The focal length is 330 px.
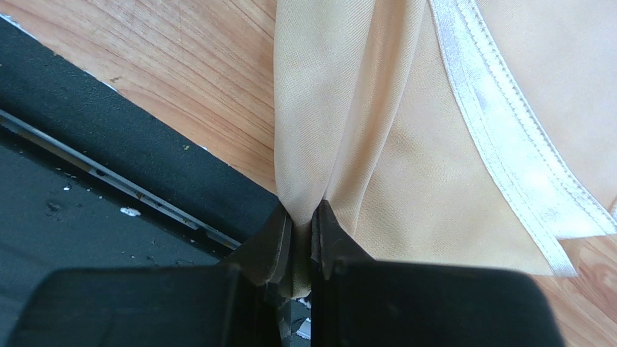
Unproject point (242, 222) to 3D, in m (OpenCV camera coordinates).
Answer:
(-0.032, 0.024, 0.157)

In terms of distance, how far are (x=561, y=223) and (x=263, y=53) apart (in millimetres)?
187

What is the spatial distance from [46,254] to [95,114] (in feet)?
0.20

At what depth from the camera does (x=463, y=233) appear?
0.17m

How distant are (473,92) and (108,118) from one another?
6.17 inches

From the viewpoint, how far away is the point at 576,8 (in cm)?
14.3

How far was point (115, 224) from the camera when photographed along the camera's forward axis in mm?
136

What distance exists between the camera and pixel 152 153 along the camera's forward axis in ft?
0.45

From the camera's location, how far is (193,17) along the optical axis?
116 millimetres

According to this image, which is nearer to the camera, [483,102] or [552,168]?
[483,102]

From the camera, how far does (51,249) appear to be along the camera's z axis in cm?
13.3

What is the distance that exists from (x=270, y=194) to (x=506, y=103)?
0.384 feet

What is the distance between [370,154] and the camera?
14.0 centimetres

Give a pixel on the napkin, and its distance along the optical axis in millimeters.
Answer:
(407, 180), 155 millimeters

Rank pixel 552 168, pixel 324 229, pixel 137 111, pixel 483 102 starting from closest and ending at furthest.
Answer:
pixel 324 229
pixel 137 111
pixel 483 102
pixel 552 168

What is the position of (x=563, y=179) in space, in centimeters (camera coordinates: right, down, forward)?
(13.5, 0.3, 17.5)

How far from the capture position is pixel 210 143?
0.436 ft

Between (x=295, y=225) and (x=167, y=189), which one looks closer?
(x=295, y=225)
